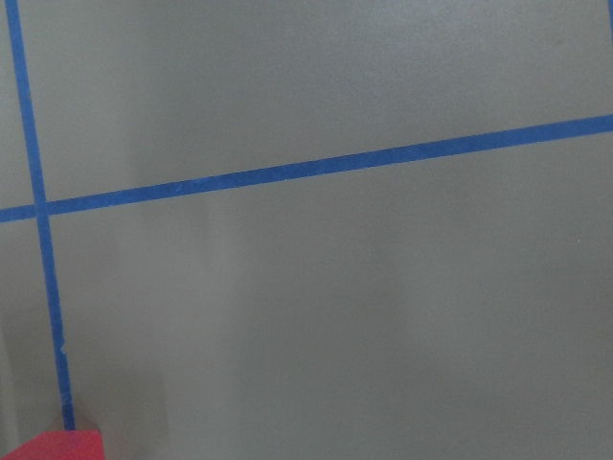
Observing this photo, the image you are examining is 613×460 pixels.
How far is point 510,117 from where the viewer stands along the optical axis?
270 mm

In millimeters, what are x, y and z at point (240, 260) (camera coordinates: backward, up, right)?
(-302, -22, -45)

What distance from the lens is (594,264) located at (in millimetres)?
265

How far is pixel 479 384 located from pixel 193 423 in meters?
0.195

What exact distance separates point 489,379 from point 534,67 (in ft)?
0.636

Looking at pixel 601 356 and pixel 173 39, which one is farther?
pixel 173 39

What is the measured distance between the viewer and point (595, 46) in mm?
261

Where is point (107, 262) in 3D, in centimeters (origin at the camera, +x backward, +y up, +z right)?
(-31.8, -2.4, -14.3)

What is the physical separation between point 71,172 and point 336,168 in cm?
19.3

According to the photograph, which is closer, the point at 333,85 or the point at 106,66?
the point at 333,85

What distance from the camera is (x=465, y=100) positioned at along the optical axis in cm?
27.4

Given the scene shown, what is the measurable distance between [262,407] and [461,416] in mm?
130

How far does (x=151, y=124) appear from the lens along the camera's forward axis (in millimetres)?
309

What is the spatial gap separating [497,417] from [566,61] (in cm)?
22.2

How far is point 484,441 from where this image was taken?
278mm

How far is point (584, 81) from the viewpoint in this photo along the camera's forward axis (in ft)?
0.860

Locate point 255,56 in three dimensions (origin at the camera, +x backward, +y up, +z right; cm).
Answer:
(-29.5, 11.5, -3.4)

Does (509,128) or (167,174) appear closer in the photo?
(509,128)

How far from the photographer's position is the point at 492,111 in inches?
10.69

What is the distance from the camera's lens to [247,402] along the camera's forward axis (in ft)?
0.997

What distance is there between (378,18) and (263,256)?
0.560 feet
